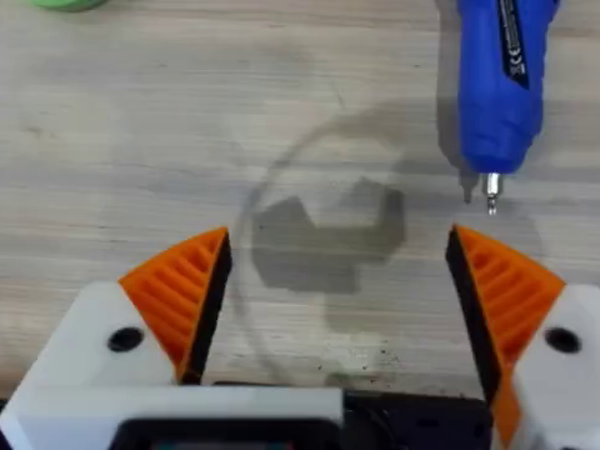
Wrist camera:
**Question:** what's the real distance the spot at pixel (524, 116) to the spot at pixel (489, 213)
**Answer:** 2.9 inches.

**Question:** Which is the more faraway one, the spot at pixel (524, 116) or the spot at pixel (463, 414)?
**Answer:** The spot at pixel (463, 414).

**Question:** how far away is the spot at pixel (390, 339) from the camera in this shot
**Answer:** 12.3 inches.

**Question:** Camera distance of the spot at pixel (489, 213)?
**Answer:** 11.4 inches.

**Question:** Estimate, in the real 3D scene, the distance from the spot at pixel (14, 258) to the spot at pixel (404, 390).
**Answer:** 11.3 inches.

